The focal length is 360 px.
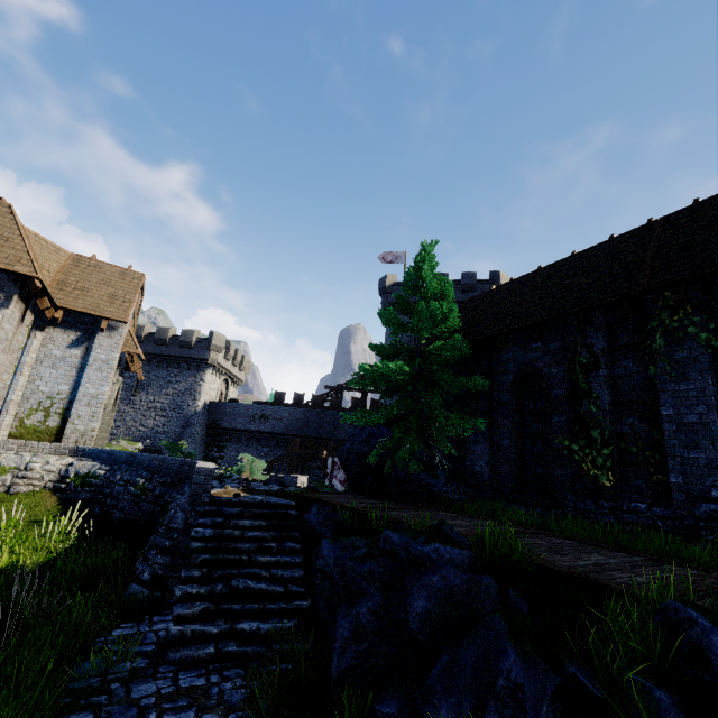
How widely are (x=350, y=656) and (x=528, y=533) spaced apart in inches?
168

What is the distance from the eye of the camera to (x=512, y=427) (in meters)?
11.8

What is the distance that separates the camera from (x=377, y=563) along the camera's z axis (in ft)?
17.4

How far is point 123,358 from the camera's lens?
19.1 meters

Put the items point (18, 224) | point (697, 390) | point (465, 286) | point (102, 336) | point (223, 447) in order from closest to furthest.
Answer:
1. point (697, 390)
2. point (18, 224)
3. point (102, 336)
4. point (465, 286)
5. point (223, 447)

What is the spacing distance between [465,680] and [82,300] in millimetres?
18355

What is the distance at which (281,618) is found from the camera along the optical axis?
20.3 ft

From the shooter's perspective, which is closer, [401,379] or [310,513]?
[310,513]

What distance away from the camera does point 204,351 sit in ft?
118

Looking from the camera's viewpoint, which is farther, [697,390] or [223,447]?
[223,447]

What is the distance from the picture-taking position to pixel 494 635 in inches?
133

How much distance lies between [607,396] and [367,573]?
7.96 meters

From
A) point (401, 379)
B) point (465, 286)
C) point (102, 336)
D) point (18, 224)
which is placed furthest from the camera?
point (465, 286)

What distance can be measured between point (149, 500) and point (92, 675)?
257 inches

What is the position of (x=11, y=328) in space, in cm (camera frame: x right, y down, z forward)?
(-1201, -107, 1241)

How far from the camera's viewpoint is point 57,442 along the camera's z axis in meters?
14.2

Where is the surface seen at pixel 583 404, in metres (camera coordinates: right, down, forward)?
(6.22, 1.26, 9.93)

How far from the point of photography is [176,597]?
240 inches

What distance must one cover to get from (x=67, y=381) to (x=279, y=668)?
14636 mm

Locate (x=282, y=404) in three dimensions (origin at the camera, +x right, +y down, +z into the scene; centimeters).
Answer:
(-781, 462, 3650)

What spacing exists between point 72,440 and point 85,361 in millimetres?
3225

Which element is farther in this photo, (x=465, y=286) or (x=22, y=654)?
(x=465, y=286)

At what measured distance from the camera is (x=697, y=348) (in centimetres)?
811
